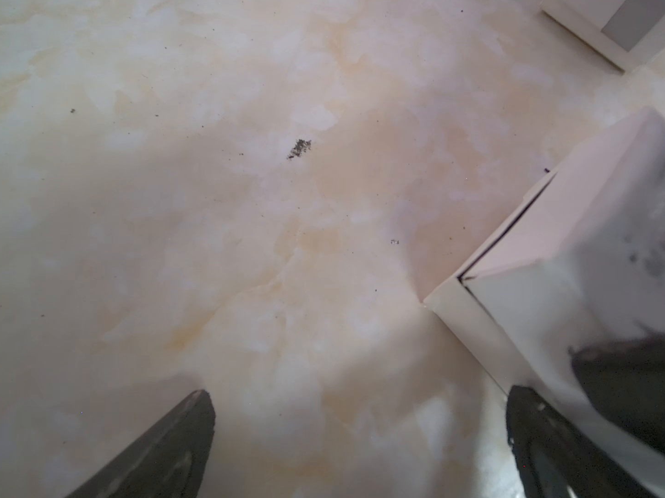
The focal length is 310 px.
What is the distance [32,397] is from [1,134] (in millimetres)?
100

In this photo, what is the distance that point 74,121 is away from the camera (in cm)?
13.9

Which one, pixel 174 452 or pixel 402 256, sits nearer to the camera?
pixel 174 452

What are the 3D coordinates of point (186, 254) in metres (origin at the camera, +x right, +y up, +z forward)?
(-0.054, -0.002, 0.122)

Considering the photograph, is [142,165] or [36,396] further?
[142,165]

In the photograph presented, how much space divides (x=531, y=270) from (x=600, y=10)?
195 mm

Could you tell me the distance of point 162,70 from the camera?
0.150 meters

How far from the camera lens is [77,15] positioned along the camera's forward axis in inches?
6.24

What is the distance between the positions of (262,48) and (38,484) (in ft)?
0.581

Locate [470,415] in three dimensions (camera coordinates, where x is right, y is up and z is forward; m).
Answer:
(0.049, -0.055, 0.107)

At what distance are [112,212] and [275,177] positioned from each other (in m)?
0.063

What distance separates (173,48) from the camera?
6.11 inches

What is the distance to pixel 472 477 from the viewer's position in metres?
0.101

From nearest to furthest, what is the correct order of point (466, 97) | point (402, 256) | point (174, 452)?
point (174, 452)
point (402, 256)
point (466, 97)

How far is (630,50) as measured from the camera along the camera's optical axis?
0.158 m

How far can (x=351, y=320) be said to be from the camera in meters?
0.116

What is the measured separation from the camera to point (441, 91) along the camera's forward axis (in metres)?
0.156

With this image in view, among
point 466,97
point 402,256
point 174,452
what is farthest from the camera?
point 466,97

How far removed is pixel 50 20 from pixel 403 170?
0.603ft

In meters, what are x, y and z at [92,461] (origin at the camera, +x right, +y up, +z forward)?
(-0.070, -0.059, 0.100)

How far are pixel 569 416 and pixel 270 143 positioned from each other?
0.453ft

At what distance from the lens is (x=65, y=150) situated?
0.134 meters

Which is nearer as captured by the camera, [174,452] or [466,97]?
[174,452]
